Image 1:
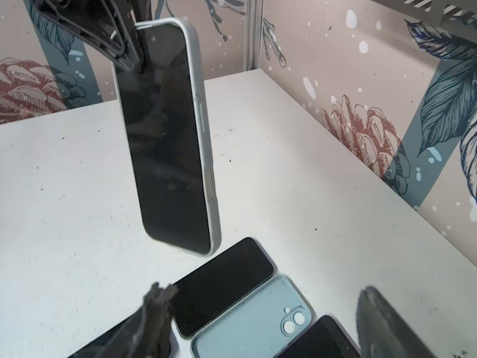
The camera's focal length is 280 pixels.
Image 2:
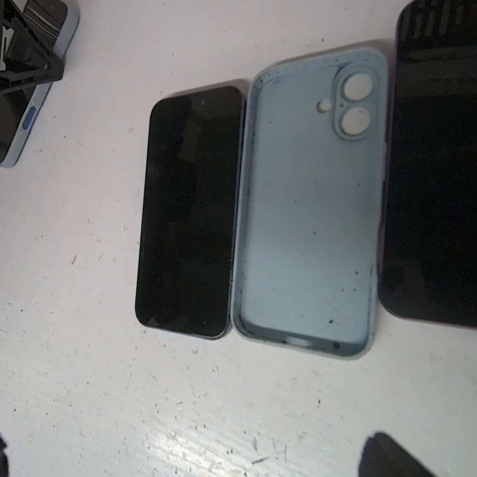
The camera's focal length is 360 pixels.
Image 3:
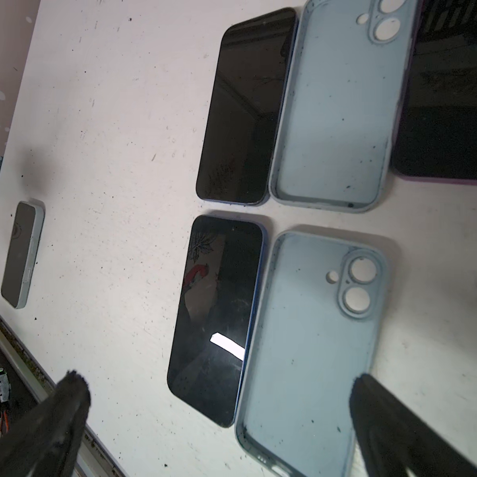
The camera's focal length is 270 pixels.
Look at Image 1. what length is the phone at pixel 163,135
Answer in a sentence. The span of the phone at pixel 163,135 along its longest direction is 14.8 cm.
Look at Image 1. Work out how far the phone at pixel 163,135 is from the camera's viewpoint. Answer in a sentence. The scene depth at the phone at pixel 163,135 is 19.1 cm.
